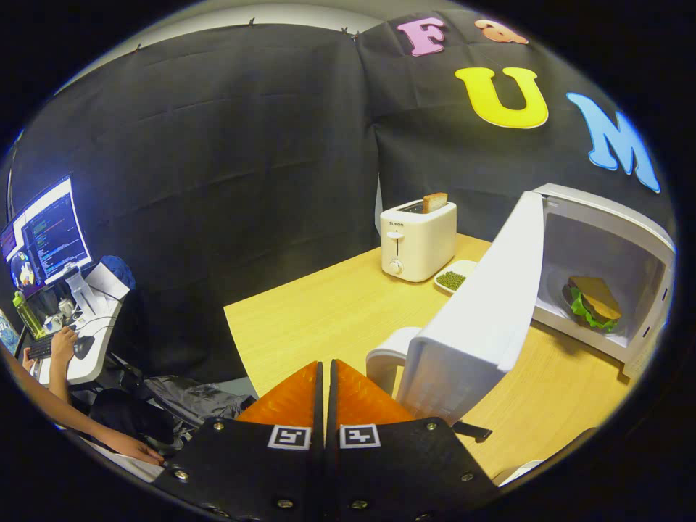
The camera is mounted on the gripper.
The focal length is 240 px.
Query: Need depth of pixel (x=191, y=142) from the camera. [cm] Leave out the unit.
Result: 56.1
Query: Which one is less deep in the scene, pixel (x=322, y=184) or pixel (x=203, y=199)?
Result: pixel (x=203, y=199)
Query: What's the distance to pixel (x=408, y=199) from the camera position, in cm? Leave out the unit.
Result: 98.3
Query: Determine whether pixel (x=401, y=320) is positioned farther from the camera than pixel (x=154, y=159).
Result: No
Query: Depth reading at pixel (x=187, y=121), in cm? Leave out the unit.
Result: 51.8
